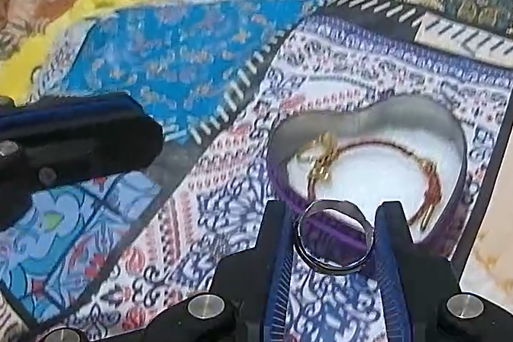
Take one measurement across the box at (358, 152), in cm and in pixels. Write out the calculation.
Physical size ≈ 9.9 cm
Endpoints: (273, 129), (467, 183)
Size in pixels = √((467 - 273)² + (183 - 129)²) = 201 px
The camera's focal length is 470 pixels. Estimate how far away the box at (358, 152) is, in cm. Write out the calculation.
Depth = focal length × physical size / size in pixels = 470 × 9.9 / 201 = 23.1 cm
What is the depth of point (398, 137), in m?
0.244
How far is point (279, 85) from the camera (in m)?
0.322
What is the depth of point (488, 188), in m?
0.242
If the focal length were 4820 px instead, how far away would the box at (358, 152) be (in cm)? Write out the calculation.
Depth = focal length × physical size / size in pixels = 4820 × 9.9 / 201 = 237.4 cm
